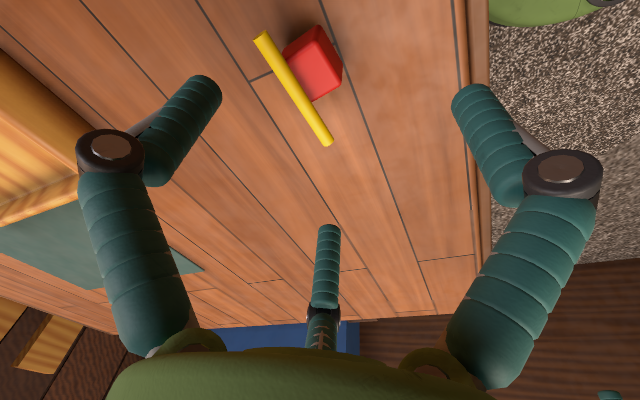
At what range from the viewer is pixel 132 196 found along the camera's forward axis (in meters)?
0.066

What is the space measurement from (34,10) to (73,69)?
4.9cm

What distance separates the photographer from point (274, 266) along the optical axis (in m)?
0.543

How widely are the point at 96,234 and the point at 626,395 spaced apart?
2253 mm

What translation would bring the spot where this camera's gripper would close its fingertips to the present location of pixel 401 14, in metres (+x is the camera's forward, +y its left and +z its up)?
(0.087, -0.057, 0.122)

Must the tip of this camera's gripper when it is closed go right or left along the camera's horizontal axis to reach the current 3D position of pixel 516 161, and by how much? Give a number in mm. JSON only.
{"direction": "right", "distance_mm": 44}

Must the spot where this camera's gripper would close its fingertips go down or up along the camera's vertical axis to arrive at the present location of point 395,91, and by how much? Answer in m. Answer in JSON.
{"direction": "up", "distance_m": 0.080}

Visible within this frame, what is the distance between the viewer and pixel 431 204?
1.222ft

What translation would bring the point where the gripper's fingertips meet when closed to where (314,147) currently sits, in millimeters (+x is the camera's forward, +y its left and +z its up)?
(190, 12, 39)

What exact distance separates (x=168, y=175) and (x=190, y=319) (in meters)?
0.040

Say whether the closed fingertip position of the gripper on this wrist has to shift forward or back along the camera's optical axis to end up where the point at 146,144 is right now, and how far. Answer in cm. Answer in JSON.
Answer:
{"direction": "back", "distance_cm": 5.3}

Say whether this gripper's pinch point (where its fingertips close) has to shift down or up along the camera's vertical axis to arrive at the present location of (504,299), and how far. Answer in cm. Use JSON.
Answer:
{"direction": "down", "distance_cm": 4.0}

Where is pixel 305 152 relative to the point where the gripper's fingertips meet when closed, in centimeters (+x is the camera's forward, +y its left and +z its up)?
(19.7, 2.2, 3.4)

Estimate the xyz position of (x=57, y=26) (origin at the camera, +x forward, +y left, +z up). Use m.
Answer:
(0.244, 0.229, 0.152)

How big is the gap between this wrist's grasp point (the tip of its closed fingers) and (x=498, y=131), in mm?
67

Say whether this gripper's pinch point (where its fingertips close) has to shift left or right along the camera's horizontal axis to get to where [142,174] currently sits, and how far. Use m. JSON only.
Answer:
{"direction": "left", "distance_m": 0.054}

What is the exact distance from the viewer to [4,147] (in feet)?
1.147

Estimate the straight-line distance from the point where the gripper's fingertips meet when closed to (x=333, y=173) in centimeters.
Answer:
21.9

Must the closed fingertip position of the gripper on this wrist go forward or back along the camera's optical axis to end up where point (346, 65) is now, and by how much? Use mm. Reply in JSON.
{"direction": "forward", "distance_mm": 120}

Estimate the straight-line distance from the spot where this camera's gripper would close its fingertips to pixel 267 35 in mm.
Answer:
118
